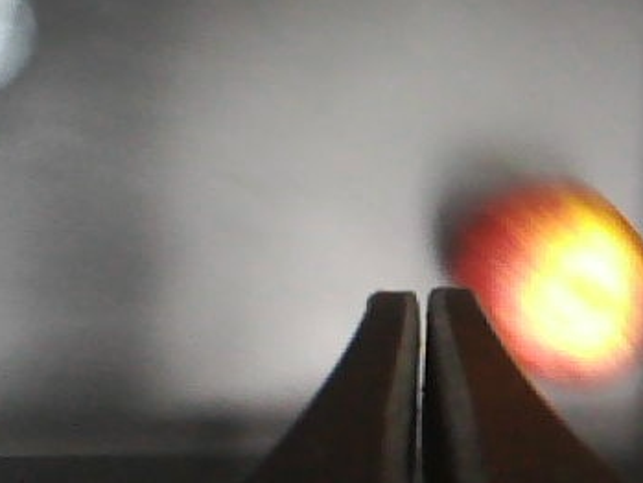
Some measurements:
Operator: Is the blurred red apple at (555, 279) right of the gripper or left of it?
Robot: right
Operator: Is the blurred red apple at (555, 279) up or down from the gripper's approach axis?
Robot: down
